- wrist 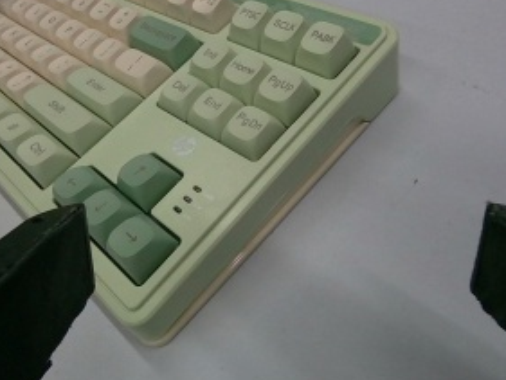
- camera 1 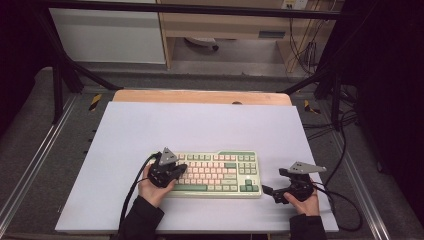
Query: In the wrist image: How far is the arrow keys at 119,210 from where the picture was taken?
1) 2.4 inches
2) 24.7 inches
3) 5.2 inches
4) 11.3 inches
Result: 3
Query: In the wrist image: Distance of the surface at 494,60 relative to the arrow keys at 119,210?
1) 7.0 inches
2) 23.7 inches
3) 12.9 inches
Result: 1
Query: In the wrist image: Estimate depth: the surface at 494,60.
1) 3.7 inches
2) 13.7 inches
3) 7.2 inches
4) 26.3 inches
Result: 3
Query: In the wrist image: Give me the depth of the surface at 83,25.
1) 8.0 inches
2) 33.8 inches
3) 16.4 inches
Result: 1
